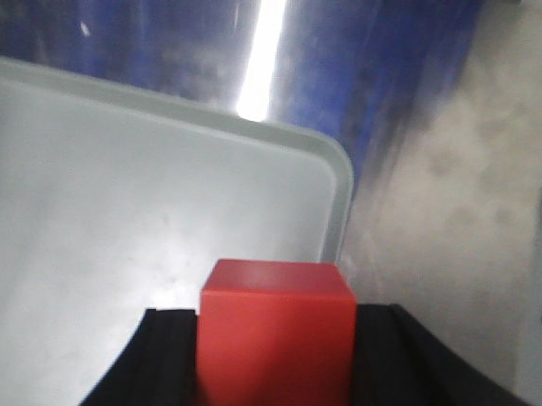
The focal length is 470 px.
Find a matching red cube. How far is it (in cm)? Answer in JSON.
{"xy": [277, 347], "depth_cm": 10.4}
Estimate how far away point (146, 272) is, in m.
0.311
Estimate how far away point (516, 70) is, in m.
0.359
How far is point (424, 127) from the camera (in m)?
0.345
